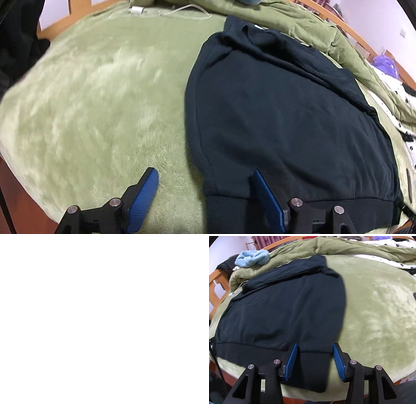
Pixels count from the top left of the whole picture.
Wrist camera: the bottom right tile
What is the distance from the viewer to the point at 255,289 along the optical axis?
34.2cm

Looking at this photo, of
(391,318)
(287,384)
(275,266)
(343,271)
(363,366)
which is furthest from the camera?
(275,266)

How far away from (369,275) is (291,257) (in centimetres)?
55.4

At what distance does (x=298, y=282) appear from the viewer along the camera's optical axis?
0.860 ft

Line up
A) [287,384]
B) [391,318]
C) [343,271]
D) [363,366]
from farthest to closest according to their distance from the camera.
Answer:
[343,271]
[391,318]
[287,384]
[363,366]

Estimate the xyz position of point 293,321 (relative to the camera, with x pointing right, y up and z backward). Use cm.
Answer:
(-3.3, -0.3, -15.4)

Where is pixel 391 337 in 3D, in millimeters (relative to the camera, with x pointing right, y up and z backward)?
(134, -29, -106)

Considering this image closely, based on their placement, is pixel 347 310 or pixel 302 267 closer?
pixel 347 310

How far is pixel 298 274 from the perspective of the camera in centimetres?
29.0

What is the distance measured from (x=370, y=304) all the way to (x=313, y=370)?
0.16 m

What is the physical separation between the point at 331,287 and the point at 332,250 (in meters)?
0.47

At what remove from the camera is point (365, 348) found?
0.11 meters

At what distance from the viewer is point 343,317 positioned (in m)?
0.15

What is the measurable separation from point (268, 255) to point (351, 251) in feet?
2.08

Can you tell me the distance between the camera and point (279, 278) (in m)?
0.31

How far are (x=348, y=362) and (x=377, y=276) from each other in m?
0.31

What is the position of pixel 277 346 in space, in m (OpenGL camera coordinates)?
(-0.057, -0.042, -0.133)

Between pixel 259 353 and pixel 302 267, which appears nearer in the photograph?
pixel 259 353

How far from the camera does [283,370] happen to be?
0.07 metres

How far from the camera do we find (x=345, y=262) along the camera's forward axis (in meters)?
0.35

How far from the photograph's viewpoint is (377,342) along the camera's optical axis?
0.11 m

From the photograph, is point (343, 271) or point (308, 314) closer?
point (308, 314)

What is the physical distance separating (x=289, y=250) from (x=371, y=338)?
2.681 feet
